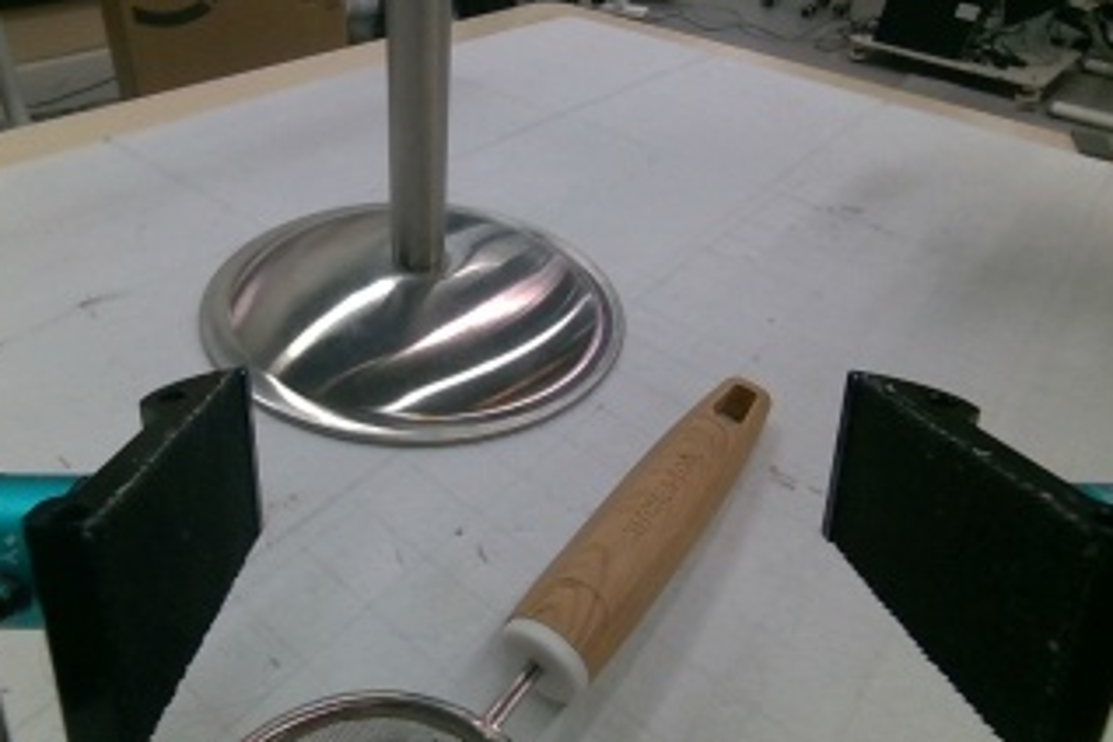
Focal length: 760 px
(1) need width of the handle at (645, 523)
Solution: 2.2 centimeters
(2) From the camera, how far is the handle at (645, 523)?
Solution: 17.8 centimeters
